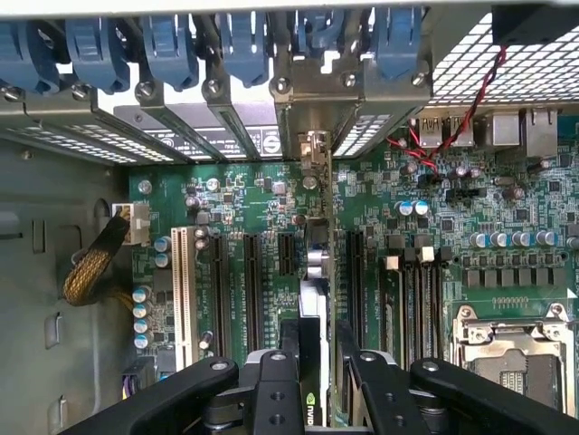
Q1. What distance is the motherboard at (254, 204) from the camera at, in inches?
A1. 8.4 inches

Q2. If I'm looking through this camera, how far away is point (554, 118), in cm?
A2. 18.5 centimeters

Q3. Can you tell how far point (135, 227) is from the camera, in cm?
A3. 19.5 centimeters

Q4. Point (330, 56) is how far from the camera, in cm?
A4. 10.4 centimeters

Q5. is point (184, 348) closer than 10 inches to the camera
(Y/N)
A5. Y

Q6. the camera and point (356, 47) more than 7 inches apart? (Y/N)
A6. N

